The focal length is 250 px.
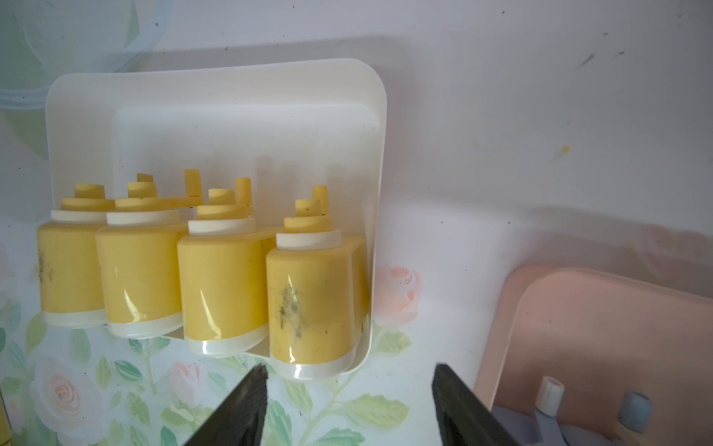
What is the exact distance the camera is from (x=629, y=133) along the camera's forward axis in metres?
0.155

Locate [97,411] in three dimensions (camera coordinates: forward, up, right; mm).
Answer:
(284, -191, -290)

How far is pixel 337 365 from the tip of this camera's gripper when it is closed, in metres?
0.032

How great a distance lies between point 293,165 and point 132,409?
308 millimetres

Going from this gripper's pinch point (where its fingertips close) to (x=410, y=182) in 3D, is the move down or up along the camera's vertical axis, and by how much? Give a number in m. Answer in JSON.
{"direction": "up", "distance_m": 0.084}

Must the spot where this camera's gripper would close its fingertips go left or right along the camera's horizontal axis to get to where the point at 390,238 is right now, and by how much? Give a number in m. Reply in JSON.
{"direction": "right", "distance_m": 0.031}

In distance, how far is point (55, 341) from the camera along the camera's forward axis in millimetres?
286

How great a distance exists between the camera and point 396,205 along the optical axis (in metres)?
0.189

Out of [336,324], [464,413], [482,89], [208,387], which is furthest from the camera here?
[208,387]

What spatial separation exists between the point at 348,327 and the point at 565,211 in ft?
0.524

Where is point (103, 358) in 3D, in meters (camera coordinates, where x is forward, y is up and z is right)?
(0.272, -0.128, -0.270)

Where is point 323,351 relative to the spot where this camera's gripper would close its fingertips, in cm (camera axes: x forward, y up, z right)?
(2.5, -0.3, -1.3)

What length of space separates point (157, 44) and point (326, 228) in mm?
233

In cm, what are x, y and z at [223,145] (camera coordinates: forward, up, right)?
(21.3, 6.9, -10.8)

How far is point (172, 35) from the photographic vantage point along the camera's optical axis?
0.701 feet

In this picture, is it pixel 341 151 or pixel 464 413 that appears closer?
pixel 464 413

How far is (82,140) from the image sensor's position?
0.716 feet

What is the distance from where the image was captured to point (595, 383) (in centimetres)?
17.0

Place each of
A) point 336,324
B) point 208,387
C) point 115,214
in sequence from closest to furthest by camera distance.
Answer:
point 336,324, point 115,214, point 208,387

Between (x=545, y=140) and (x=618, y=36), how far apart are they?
0.065 metres

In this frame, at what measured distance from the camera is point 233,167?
0.700ft

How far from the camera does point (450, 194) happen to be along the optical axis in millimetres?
180

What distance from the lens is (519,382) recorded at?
181mm

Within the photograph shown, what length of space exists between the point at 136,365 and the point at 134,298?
18.4 centimetres

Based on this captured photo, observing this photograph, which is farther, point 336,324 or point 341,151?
point 341,151

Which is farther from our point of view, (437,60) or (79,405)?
(79,405)

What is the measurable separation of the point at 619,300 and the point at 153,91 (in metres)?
0.375
